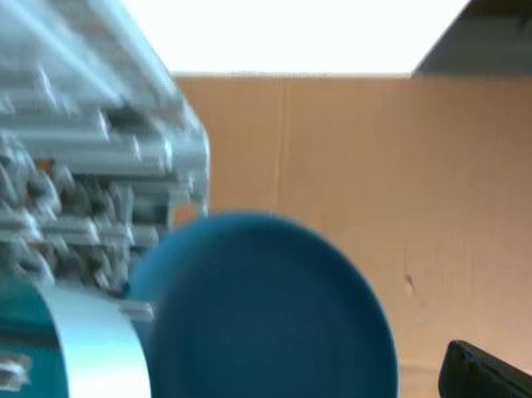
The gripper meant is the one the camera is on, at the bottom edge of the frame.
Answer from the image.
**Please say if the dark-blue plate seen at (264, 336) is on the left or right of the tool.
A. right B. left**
A

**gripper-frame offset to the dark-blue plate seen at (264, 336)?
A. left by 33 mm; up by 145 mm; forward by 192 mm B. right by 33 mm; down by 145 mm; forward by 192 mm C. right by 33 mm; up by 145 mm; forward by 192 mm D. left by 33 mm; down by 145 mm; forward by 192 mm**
B

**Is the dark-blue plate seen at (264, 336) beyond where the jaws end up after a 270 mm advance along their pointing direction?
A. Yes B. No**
B

